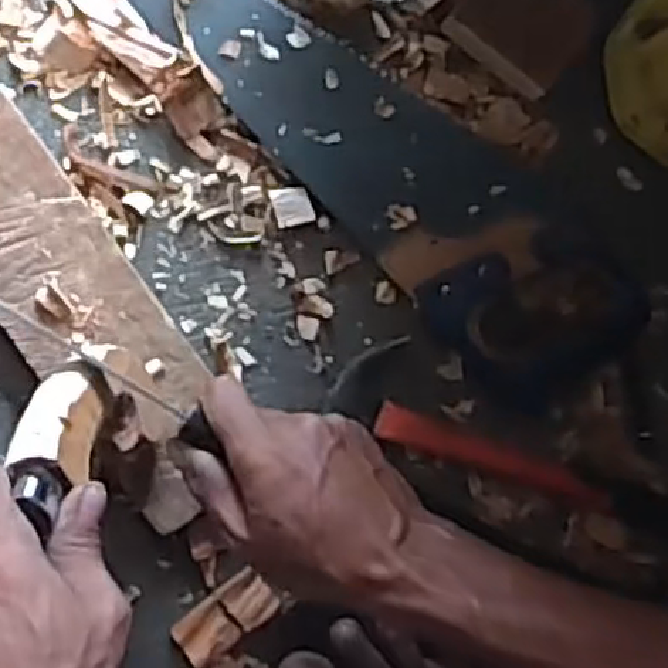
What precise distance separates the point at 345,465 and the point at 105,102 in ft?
0.894

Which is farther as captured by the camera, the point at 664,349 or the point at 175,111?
the point at 664,349

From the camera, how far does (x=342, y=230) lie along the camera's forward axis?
0.623m

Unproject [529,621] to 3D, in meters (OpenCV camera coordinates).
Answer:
(0.083, 0.124, 0.462)

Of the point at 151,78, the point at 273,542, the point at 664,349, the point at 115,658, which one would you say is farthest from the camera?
the point at 664,349

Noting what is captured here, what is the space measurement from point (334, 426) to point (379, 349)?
13.2cm

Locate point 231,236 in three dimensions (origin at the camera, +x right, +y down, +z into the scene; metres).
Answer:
(-0.064, -0.061, 0.616)

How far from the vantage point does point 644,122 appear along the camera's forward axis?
2.095 ft

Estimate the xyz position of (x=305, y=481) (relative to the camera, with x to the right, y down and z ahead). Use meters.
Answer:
(-0.015, 0.068, 0.477)

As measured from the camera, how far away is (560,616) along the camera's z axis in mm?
465

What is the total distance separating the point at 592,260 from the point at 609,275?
0.014 metres

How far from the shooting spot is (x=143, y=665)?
61.4cm

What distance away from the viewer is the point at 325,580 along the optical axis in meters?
0.481

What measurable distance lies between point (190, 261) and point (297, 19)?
16.3 cm

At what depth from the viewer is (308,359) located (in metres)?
0.625

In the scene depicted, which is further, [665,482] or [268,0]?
[665,482]

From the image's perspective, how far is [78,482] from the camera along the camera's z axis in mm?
448

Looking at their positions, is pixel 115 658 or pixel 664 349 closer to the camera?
pixel 115 658

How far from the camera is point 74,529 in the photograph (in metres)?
0.437

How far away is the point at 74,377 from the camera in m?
0.490

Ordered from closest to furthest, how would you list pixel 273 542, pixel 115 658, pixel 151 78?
pixel 115 658 → pixel 273 542 → pixel 151 78

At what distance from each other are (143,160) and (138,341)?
0.369ft

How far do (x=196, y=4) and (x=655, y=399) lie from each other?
37.9 cm
